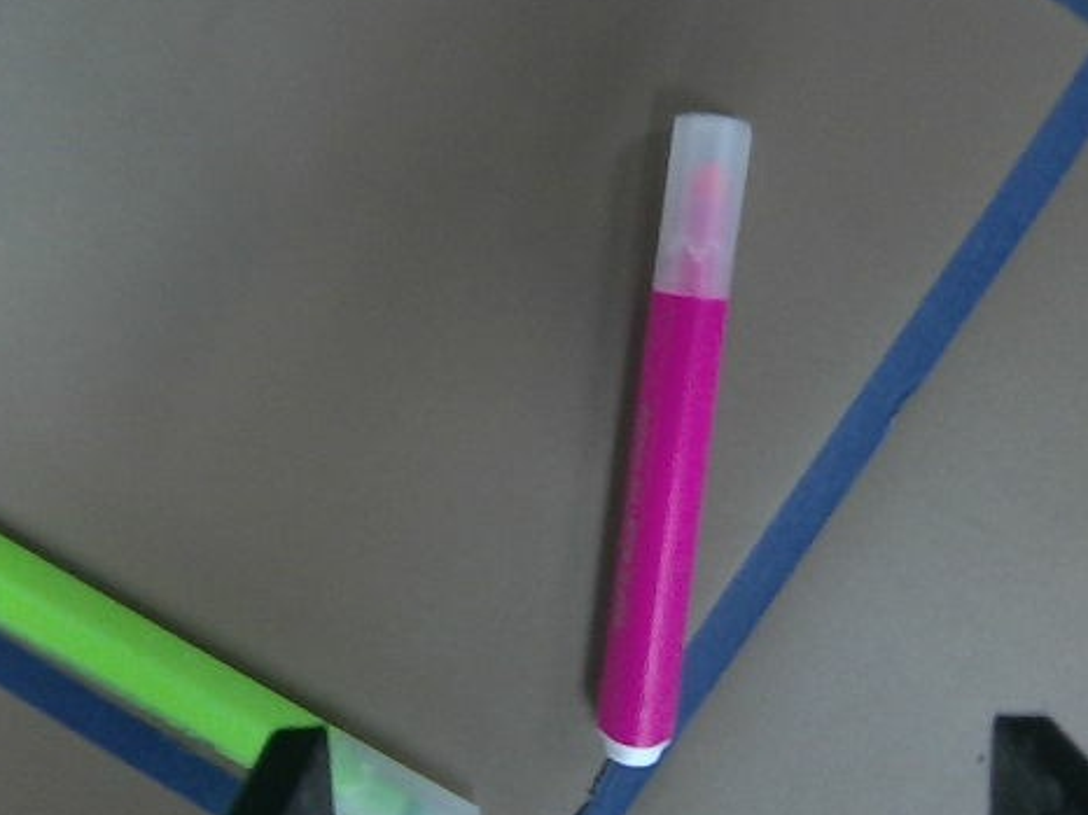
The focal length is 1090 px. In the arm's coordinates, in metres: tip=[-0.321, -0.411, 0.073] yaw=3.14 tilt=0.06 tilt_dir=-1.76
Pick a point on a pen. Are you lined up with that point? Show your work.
Pen: at (640, 673)
Going straight down, the gripper lands at: (631, 629)
Gap right in the image ≈ 0.002 m
Gap up in the image ≈ -0.009 m
Image right, in the arm's axes = (cos(yaw), sin(yaw)) = (cos(3.14), sin(3.14)) = (-1.000, 0.002)
Image up, in the arm's axes = (-sin(yaw), cos(yaw)) = (-0.002, -1.000)
Move = gap right × image right + gap up × image up = 0.002 × (-1.000, 0.002) + (-0.009) × (-0.002, -1.000) = (-0.002, 0.009) m
New position = tip + move = (-0.321, -0.411) + (-0.002, 0.009) = (-0.323, -0.402) m
Length of the move = √((-0.002)² + 0.009²) = 0.009 m
Lined up (within 0.02 m)? 0.009 < 0.02, so yes
